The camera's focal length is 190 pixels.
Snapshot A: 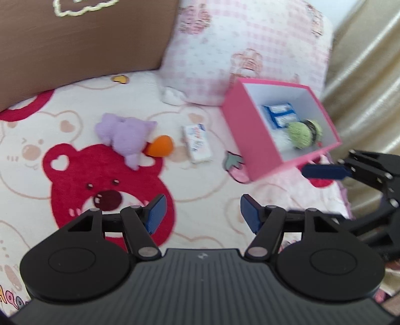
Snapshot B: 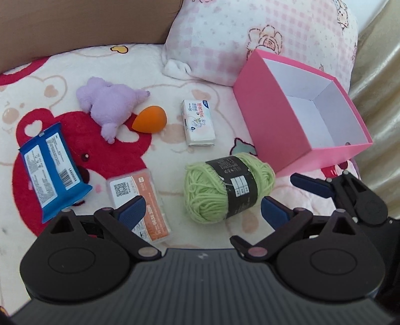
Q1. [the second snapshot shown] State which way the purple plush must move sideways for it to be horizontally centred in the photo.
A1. right

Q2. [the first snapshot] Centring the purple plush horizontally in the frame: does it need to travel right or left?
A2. right

